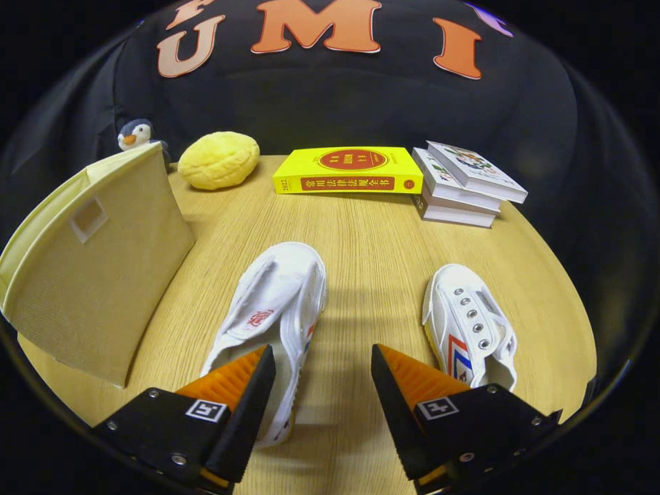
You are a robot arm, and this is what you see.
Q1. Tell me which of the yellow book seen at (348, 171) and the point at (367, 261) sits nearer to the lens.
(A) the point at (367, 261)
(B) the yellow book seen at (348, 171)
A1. A

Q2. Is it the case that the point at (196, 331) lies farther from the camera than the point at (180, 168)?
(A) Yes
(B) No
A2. B

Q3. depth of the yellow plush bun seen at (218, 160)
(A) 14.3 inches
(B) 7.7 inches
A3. A

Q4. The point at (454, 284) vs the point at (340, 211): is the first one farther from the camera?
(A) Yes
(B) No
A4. B

